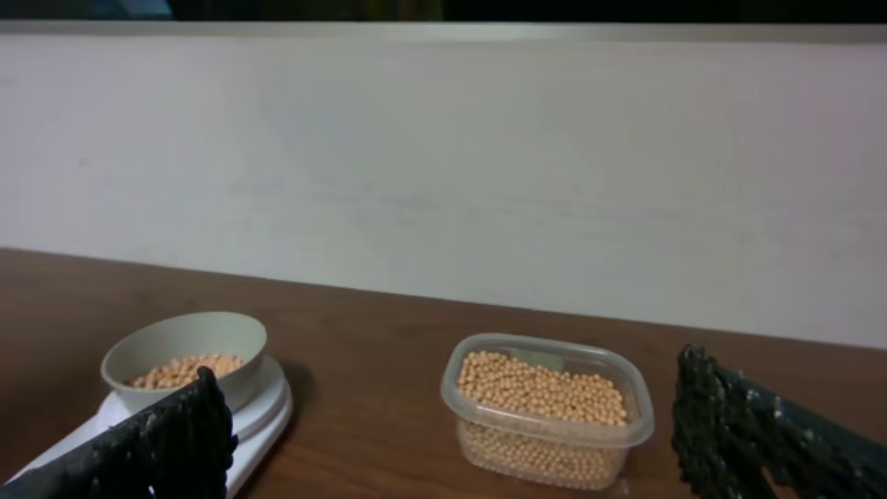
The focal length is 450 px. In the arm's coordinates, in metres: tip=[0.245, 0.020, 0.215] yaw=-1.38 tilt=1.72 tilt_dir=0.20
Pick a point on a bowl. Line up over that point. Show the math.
Bowl: at (226, 333)
Spot straight below the gripper: below the image
Gap right in the image ≈ -0.195 m
Gap up in the image ≈ 0.297 m
Image right, in the arm's axes = (cos(yaw), sin(yaw)) = (cos(-1.38), sin(-1.38)) = (0.190, -0.982)
Image up, in the arm's axes = (-sin(yaw), cos(yaw)) = (0.982, 0.190)
Move = gap right × image right + gap up × image up = -0.195 × (0.190, -0.982) + 0.297 × (0.982, 0.190) = (0.255, 0.248) m
New position = tip + move = (0.245, 0.020) + (0.255, 0.248) = (0.500, 0.268) m
Distance to move = √(0.255² + 0.248²) = 0.356 m
Already lined up (within 0.02 m)? 0.356 ≥ 0.02, so no
